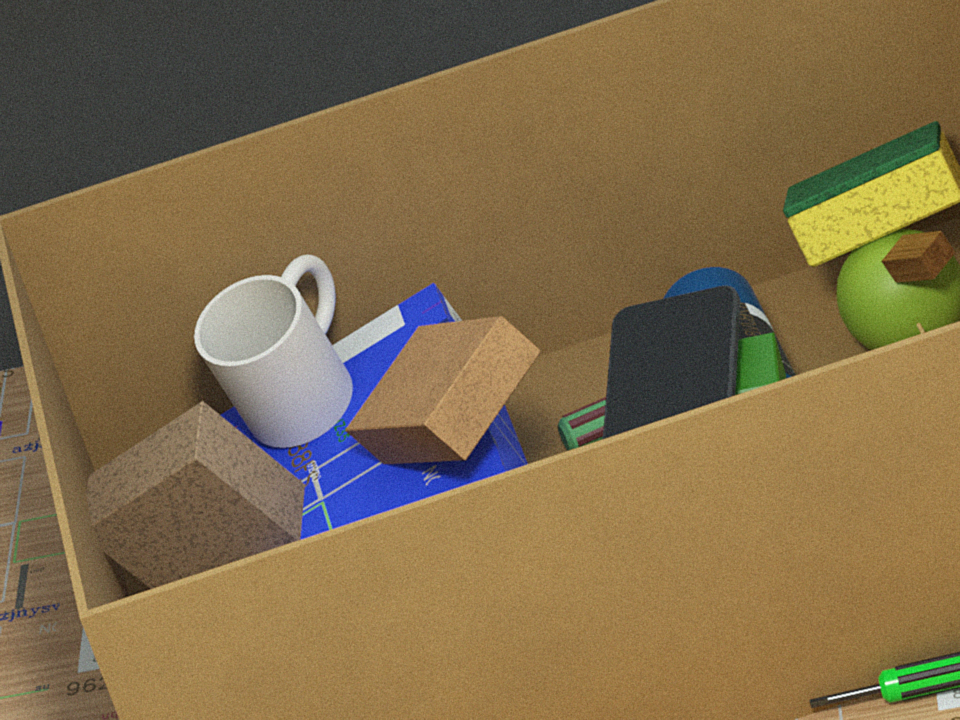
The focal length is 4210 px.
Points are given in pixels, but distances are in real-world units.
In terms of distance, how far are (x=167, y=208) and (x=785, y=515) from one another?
48.0cm

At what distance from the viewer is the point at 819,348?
256.4 centimetres

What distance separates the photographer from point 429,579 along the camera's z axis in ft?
7.227

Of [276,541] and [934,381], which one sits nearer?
[934,381]

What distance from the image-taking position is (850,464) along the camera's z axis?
7.283 ft

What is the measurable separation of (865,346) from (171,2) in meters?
0.643

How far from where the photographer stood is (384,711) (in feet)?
7.365

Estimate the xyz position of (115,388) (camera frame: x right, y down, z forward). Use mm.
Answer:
(-223, 17, 2573)

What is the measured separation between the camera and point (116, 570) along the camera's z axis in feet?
8.195

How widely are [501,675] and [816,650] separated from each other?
17.5cm

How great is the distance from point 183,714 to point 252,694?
0.038 metres

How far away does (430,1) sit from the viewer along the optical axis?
2.919 m

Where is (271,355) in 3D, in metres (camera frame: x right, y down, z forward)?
(-0.120, -0.003, 2.436)

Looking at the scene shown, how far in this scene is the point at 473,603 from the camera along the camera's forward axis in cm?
221.8

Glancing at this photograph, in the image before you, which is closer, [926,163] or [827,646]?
[827,646]

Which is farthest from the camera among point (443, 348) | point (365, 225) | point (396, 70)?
point (396, 70)

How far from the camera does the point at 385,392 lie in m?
2.416

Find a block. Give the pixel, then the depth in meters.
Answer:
[918,256], 2.450 meters
